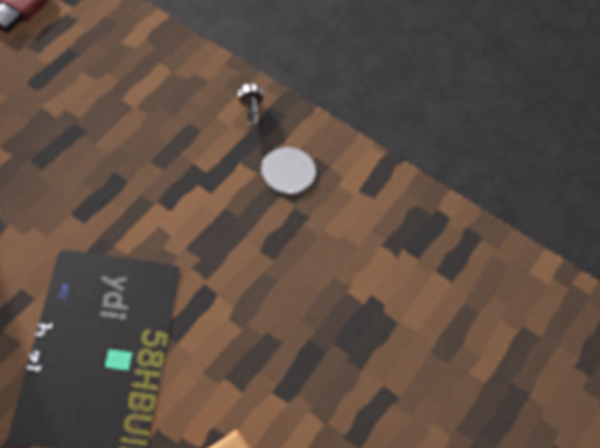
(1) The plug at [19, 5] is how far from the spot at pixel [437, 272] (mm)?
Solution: 247 mm.
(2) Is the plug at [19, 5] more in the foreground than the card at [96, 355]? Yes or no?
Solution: No.
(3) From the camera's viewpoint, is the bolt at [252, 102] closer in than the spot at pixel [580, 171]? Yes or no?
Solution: Yes.
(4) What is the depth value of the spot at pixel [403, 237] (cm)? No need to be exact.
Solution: 29 cm.
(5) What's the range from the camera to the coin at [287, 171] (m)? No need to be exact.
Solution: 0.30 m.
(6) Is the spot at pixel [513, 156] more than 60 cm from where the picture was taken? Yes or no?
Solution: Yes.
